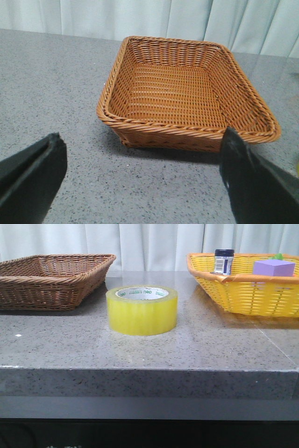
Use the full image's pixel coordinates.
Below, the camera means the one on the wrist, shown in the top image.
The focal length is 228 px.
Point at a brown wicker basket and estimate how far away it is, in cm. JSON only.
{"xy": [187, 135], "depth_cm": 27.5}
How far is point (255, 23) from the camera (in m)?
0.68
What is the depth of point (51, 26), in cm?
68.2
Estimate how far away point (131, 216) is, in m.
0.25
